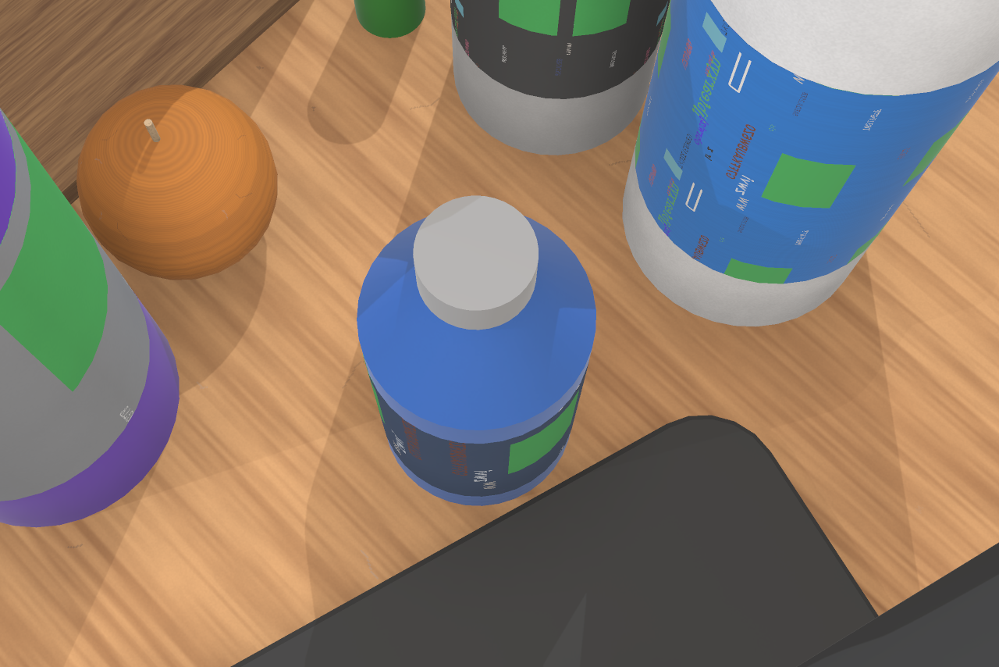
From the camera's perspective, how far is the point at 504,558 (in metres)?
0.387

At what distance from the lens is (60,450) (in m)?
0.343

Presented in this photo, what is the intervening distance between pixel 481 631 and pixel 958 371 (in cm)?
19.1

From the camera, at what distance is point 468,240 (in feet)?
0.941

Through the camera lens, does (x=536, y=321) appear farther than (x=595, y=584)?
No

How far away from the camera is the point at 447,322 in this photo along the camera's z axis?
0.293m

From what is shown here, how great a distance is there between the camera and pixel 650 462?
0.398m

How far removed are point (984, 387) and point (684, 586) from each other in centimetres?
13.2

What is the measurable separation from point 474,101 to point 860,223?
15.4 centimetres

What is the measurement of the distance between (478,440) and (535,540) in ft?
0.257

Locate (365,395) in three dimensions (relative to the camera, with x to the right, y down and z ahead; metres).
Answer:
(-0.046, 0.022, 0.416)

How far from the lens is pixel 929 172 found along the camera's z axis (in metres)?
0.448

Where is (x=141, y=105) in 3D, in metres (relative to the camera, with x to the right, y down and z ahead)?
(-0.116, -0.074, 0.387)

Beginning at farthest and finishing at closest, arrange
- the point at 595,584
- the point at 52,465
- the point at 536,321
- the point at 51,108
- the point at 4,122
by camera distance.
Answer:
the point at 51,108 → the point at 595,584 → the point at 52,465 → the point at 536,321 → the point at 4,122

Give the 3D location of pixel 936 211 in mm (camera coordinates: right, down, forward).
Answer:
(162, -45, 443)

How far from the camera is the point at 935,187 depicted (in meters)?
0.446

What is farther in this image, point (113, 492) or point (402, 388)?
point (113, 492)

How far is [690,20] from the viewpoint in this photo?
1.005 feet

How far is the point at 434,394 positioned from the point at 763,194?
109 mm

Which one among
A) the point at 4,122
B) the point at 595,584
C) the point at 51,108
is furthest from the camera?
the point at 51,108

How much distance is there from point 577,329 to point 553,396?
1.9 cm

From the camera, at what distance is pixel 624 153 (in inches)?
17.70

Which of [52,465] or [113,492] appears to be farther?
[113,492]
